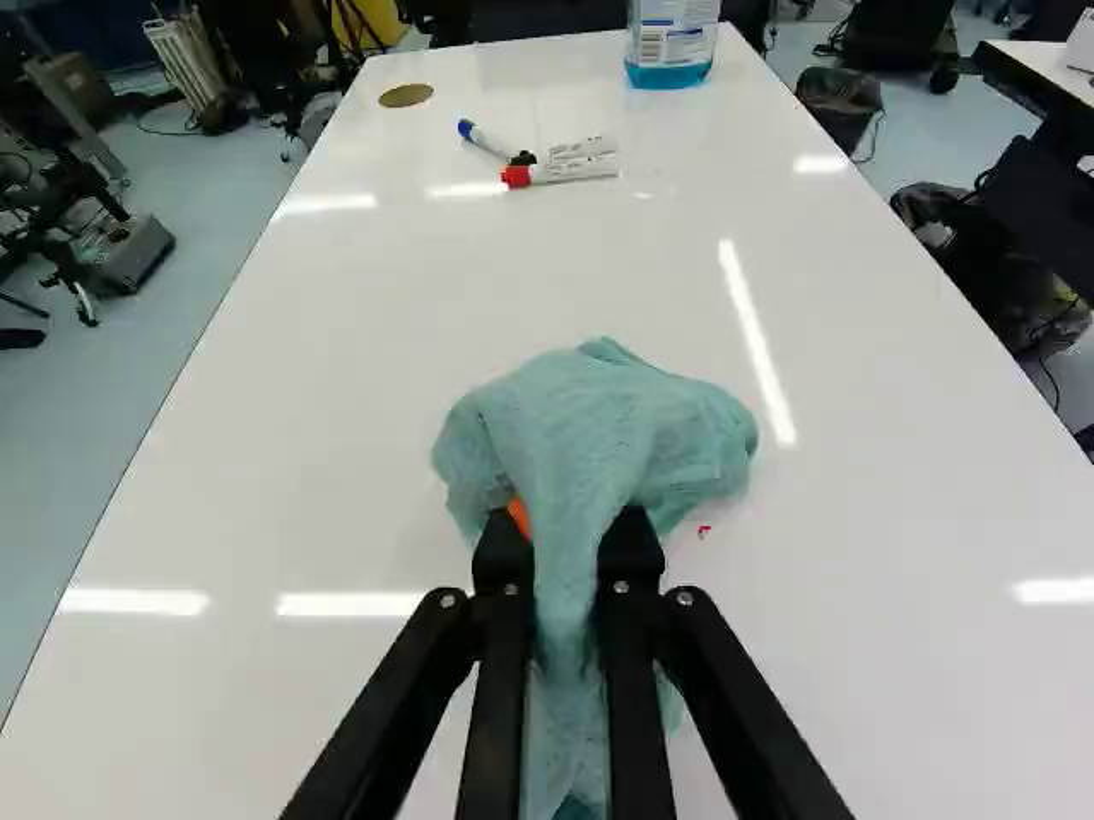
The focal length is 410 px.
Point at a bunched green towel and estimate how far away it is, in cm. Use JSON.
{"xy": [590, 434], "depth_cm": 15.9}
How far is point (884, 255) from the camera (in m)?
0.333
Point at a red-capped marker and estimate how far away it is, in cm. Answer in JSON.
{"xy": [563, 171], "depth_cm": 41.2}
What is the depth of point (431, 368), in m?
0.294
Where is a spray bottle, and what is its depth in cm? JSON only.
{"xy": [672, 43], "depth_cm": 48.6}
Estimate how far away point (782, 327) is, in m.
0.297
